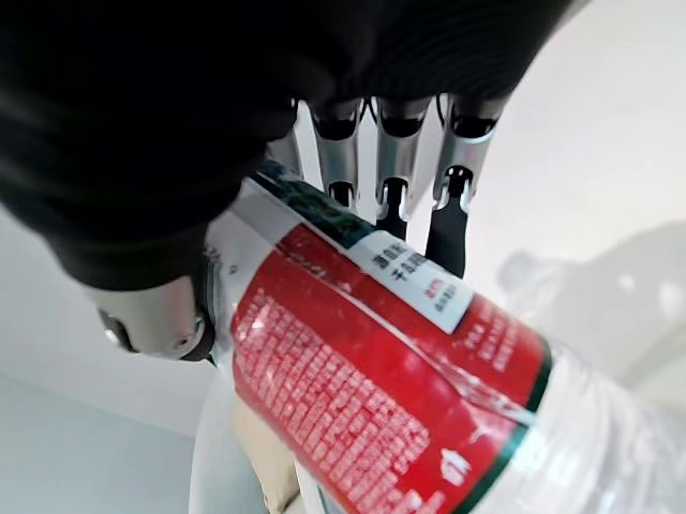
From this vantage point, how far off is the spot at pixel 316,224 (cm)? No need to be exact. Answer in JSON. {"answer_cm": 9}
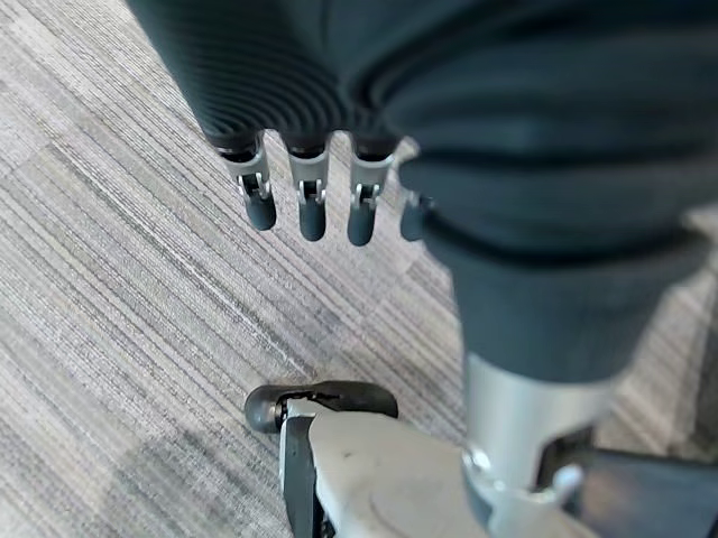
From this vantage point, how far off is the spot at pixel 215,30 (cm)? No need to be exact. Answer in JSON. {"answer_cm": 5}
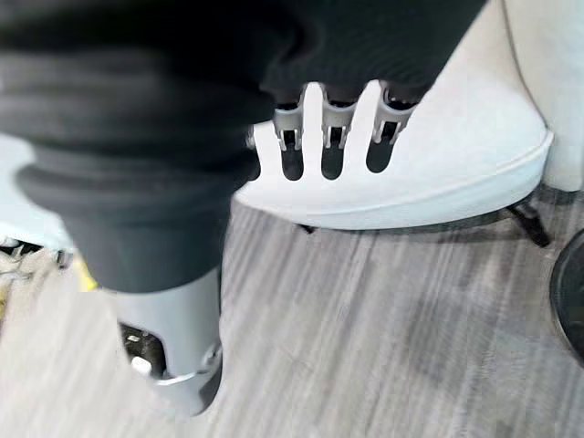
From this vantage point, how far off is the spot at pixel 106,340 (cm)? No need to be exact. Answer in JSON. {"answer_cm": 133}
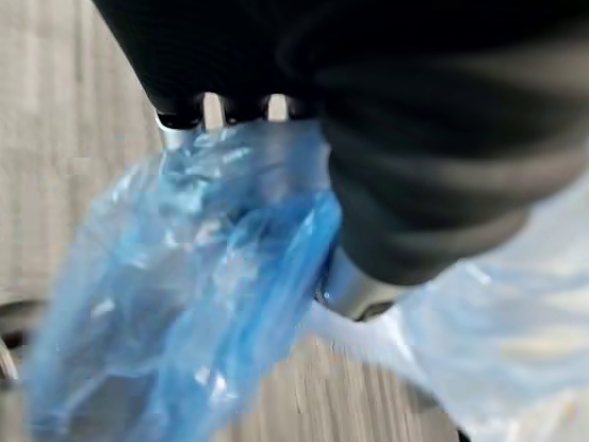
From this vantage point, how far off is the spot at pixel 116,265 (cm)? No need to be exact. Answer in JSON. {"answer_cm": 13}
